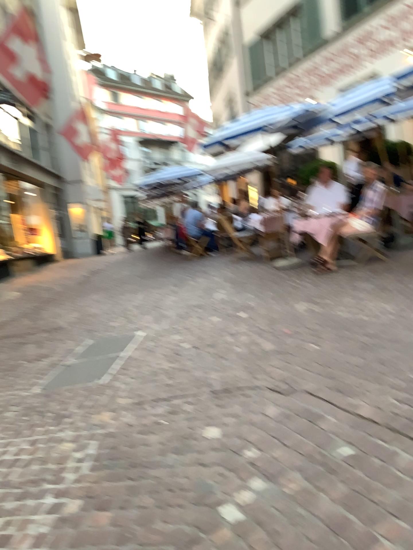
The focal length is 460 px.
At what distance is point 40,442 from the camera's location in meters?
2.89

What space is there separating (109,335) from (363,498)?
355cm

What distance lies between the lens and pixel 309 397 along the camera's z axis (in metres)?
2.77

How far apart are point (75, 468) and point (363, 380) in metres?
1.78

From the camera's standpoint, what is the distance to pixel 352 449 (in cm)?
220

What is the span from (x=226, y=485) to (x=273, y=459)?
27 cm

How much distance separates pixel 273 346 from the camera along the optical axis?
3.77 m

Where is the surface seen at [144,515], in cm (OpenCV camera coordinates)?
(-27, 110, 204)

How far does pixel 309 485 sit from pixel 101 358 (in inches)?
105

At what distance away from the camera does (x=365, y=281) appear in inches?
177

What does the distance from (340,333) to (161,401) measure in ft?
5.21

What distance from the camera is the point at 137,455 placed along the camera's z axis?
8.30 feet

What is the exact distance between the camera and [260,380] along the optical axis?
3.15m

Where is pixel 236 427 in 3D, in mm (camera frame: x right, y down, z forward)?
(177, 905, 2613)

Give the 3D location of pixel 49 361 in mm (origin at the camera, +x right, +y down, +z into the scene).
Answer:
(-1538, 907, 4516)

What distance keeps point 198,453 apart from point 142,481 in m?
0.32

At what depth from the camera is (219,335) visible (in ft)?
14.1

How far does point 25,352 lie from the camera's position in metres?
4.90
